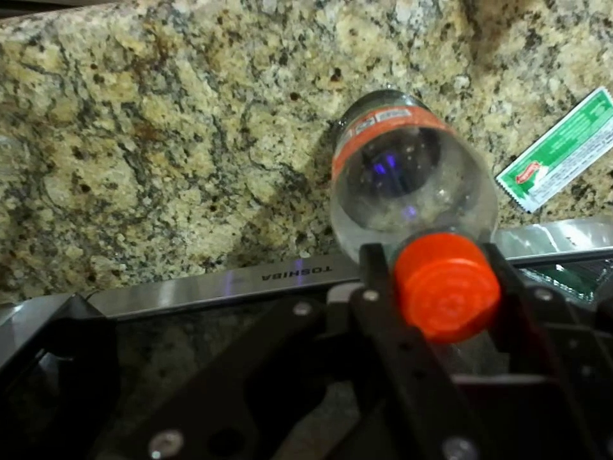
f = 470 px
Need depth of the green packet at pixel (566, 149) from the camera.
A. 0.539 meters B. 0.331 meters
B
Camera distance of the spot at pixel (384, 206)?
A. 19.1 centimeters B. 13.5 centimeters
A
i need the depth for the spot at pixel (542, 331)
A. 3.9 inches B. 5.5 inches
A
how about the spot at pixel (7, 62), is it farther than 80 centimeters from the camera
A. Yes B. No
B
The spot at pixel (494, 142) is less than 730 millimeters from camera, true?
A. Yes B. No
A
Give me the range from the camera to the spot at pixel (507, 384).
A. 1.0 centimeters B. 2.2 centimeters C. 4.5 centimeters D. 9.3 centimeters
D
